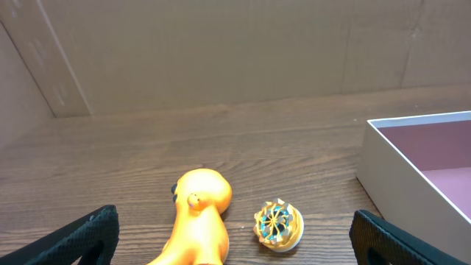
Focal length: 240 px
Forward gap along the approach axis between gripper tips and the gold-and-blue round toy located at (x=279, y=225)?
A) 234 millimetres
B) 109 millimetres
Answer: B
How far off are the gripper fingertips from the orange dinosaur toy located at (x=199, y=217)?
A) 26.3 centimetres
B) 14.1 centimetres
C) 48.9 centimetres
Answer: B
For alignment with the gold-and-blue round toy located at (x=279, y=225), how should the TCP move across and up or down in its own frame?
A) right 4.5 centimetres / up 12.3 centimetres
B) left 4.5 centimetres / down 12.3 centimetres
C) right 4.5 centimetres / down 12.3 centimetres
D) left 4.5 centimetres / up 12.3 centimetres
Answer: C
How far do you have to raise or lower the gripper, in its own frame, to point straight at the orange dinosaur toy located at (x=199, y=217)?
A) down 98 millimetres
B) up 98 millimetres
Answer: A
